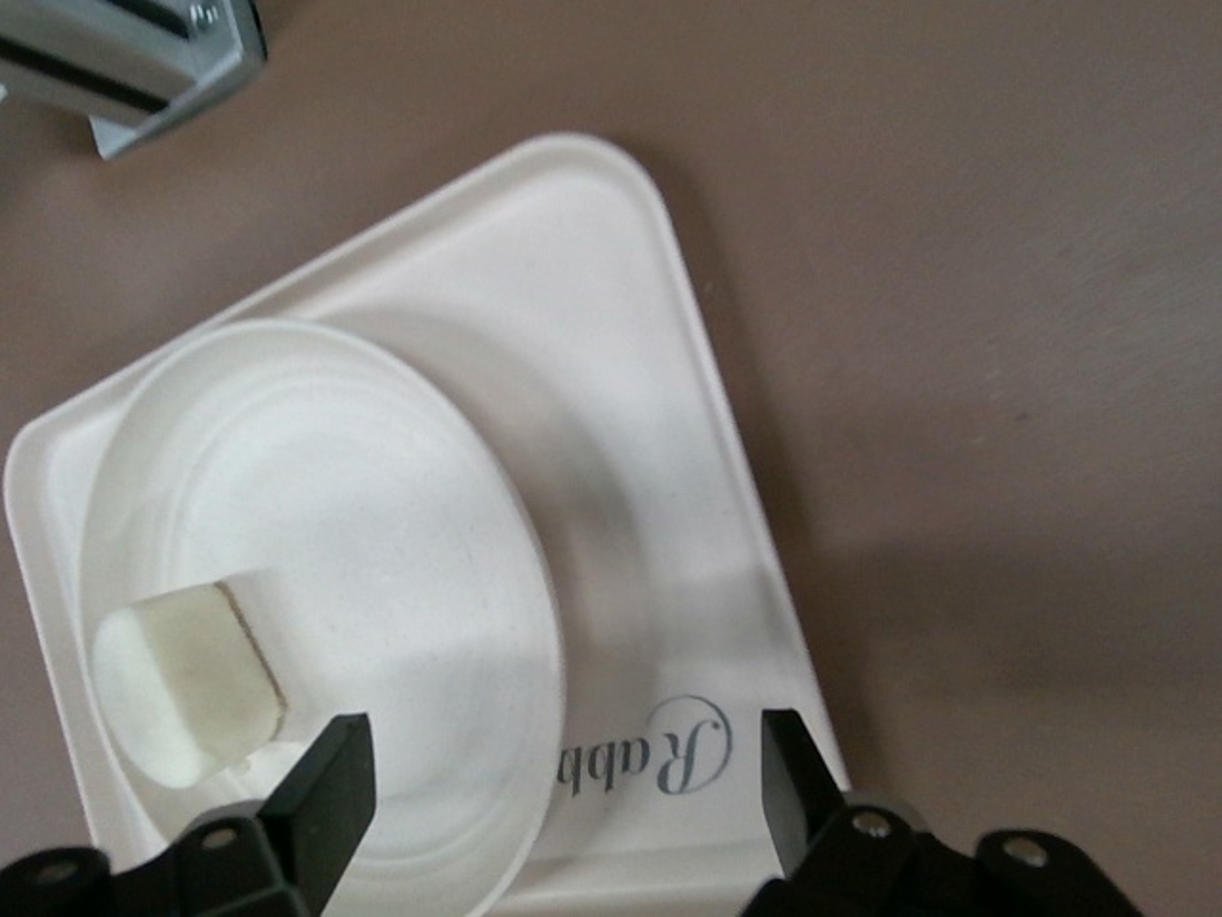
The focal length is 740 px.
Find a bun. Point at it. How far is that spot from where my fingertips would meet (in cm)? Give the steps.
Where the fingertips would meet: pixel (567, 730), depth ≈ 16.4 cm
Bun: pixel (182, 679), depth ≈ 24.1 cm
Forward = object depth − fingertip depth = 24.1 − 16.4 = 7.7 cm
Right of the fingertips ≈ -13.2 cm
Down from the fingertips ≈ 1.2 cm
Distance = √(forward² + right² + down²) = √(7.7² + (-13.2)² + 1.2²) = 15.3 cm
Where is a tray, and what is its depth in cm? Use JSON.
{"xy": [631, 383], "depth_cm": 20.7}
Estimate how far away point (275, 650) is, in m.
0.266
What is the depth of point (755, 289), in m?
0.195
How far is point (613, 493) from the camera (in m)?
0.212
